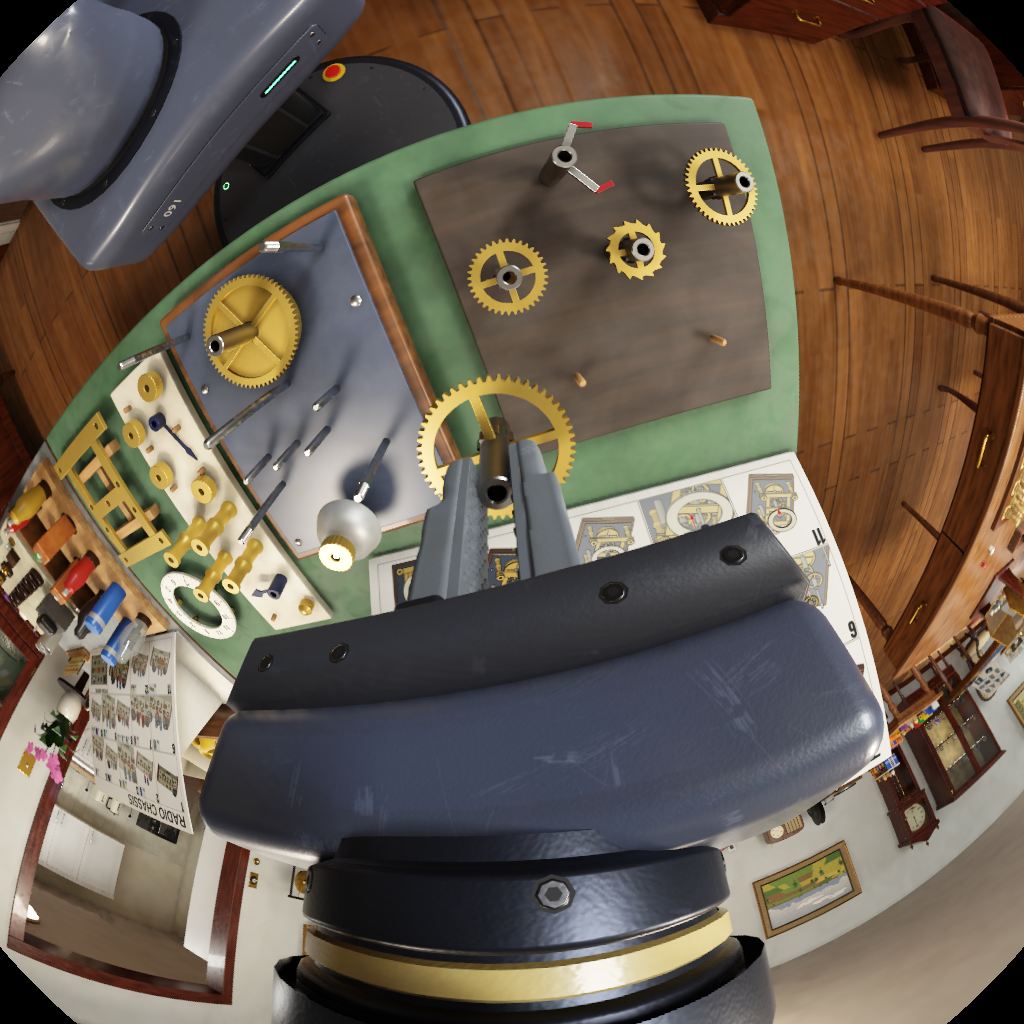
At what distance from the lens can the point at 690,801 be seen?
32mm

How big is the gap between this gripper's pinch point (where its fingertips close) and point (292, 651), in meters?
0.103

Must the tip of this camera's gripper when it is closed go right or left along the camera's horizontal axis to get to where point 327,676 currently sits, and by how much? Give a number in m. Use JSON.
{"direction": "left", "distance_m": 0.028}

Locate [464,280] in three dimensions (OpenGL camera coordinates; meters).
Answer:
(-0.031, 0.150, -0.232)

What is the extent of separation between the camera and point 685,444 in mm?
319

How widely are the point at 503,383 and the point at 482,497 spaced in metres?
0.045

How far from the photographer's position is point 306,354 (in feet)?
0.779

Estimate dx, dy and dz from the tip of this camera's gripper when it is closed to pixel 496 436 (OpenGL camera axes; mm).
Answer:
(-1, 15, -8)

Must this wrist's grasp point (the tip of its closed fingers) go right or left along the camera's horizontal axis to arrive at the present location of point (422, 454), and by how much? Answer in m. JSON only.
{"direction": "left", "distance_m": 0.032}

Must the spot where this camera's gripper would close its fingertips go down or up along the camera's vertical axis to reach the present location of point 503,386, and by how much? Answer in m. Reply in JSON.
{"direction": "up", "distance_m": 0.032}

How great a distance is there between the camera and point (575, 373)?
27.2cm

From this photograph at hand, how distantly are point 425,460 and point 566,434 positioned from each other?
2.33 inches

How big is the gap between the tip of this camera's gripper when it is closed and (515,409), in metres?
0.144

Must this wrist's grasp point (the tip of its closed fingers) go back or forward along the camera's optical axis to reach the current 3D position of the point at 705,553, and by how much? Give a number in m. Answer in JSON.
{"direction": "back", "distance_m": 0.094}

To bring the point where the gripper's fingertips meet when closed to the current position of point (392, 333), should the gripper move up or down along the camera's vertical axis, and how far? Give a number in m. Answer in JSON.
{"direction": "up", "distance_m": 0.101}

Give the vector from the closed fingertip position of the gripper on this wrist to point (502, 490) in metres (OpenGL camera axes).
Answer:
(0.002, -0.008, 0.009)

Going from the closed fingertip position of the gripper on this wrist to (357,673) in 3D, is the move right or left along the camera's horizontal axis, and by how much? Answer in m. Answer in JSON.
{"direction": "left", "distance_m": 0.021}

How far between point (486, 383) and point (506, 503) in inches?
1.85

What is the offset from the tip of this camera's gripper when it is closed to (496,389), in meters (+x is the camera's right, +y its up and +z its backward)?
(0.000, 0.031, 0.005)

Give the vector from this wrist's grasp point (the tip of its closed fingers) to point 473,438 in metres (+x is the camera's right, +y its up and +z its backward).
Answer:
(-0.024, 0.041, -0.153)
